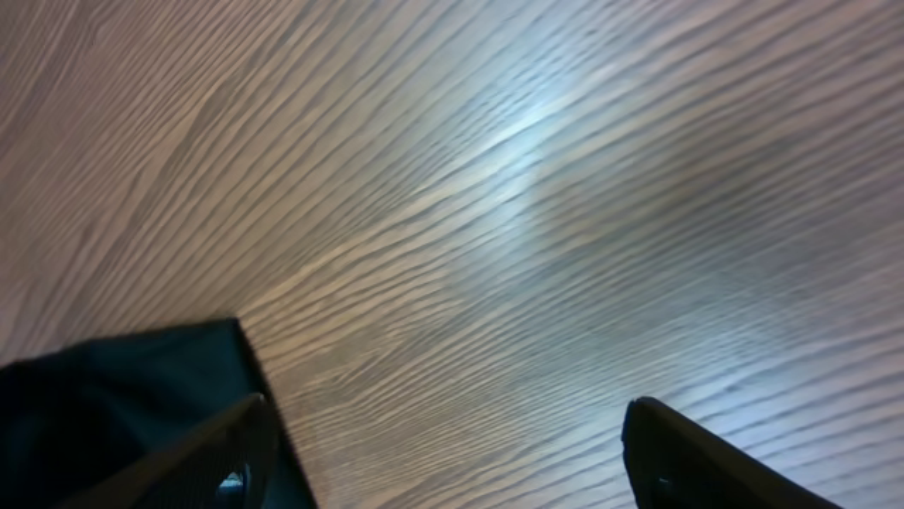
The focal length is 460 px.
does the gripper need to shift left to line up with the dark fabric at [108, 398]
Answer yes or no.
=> yes
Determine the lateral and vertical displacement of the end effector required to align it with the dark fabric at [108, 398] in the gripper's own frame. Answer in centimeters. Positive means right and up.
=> -27, -18
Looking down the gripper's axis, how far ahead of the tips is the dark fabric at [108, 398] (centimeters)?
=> 21
